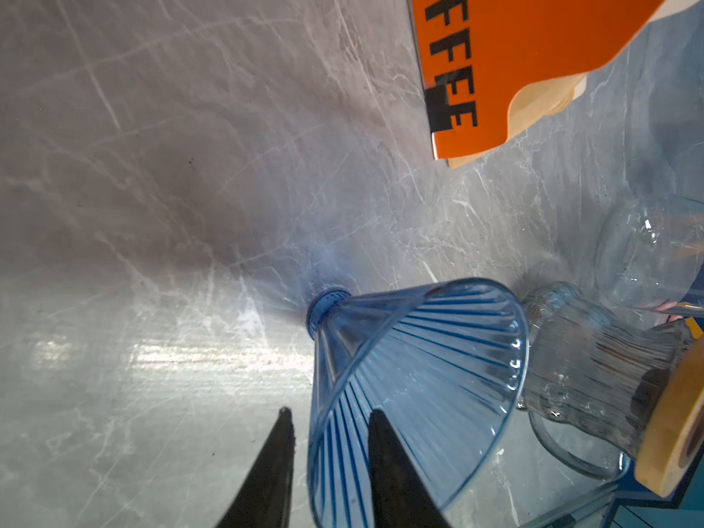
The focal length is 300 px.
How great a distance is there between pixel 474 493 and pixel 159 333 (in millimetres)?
345

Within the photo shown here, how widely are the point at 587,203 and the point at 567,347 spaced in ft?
0.458

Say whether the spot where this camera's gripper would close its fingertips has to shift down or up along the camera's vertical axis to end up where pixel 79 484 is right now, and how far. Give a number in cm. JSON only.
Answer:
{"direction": "down", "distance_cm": 4.0}

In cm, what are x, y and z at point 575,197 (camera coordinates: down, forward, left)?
(-5.5, 27.1, -19.3)

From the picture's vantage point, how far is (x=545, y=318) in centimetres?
23.7

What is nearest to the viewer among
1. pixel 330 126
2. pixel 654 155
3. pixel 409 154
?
pixel 330 126

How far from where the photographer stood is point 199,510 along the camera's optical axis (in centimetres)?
15.5

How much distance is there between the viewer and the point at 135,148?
0.102m

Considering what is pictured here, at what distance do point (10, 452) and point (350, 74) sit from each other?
20.1cm

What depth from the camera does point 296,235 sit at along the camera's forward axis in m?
0.144

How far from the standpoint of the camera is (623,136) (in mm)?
287

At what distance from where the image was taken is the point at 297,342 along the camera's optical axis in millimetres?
160

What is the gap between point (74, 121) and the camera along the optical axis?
9.2cm

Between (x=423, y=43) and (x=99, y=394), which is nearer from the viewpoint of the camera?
(x=99, y=394)

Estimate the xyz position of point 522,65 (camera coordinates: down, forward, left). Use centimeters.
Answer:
(-7.1, 11.7, -6.5)

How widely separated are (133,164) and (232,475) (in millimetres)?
155

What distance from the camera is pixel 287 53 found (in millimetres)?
121

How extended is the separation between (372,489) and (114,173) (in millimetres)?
128

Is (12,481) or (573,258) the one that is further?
(573,258)

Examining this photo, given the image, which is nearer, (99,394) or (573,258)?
(99,394)

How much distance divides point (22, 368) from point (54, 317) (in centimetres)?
2.1

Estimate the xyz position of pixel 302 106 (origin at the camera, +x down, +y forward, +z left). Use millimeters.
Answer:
(-66, 129, 23)

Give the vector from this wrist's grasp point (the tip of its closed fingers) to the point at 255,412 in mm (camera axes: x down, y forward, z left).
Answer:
(25, 63, 45)

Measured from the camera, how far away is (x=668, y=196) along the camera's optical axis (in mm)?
381

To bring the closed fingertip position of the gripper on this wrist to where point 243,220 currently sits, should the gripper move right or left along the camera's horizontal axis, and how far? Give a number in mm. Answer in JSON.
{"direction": "left", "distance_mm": 41}

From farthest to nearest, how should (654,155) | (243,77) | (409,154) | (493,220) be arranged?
1. (654,155)
2. (493,220)
3. (409,154)
4. (243,77)

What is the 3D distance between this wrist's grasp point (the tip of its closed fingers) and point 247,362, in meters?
0.070
